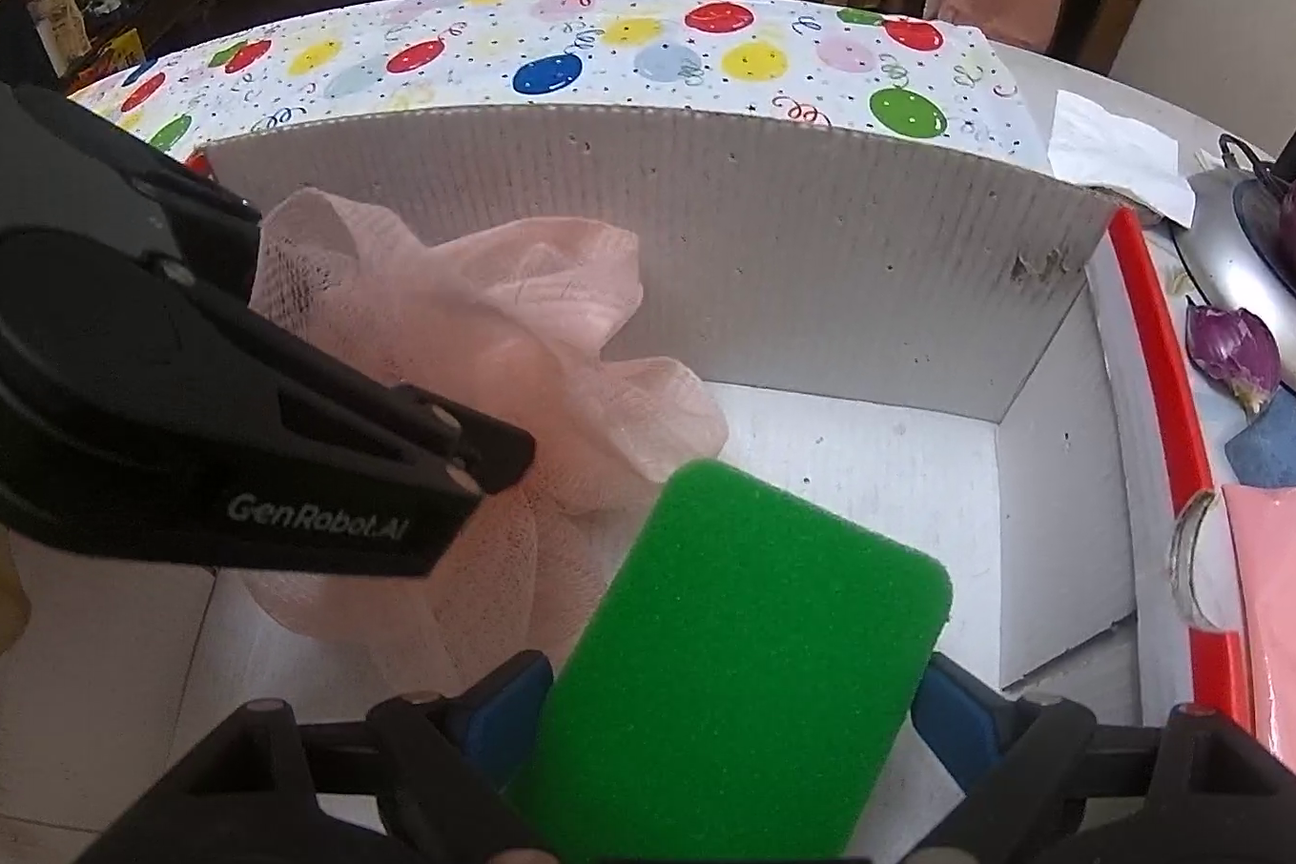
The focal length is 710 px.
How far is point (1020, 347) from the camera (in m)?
0.203
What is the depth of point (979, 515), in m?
0.224
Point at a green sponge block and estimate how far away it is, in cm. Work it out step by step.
Position in the image: (731, 697)
Edge pixels: (582, 636), (879, 770)
Span in pixels = sqrt((879 - 582)^2 + (770 - 636)^2) = 326 px
True span ≈ 6.3 cm
Distance from the camera = focal length * true span / span in pixels = 710 * 6.3 / 326 = 13.7 cm
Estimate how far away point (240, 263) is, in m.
0.129
